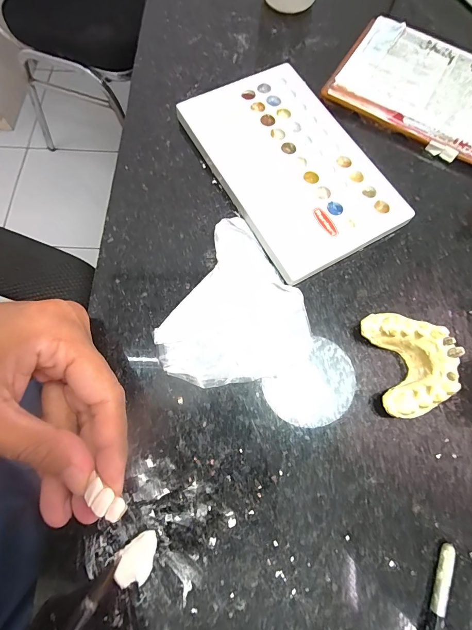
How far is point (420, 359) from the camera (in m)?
0.158
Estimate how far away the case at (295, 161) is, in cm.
21.4
